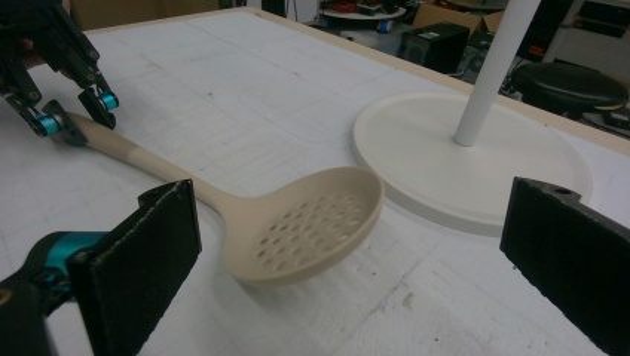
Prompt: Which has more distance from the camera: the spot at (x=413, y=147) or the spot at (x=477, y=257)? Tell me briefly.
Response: The spot at (x=413, y=147) is more distant.

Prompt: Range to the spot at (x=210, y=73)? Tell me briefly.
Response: Maybe 42.1 cm.

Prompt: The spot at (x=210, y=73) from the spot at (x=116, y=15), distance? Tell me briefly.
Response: Looks like 155.4 cm.

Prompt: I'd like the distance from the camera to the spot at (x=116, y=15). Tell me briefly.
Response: 156.1 cm or so.

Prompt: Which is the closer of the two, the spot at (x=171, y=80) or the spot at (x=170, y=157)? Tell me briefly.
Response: The spot at (x=170, y=157) is nearer.

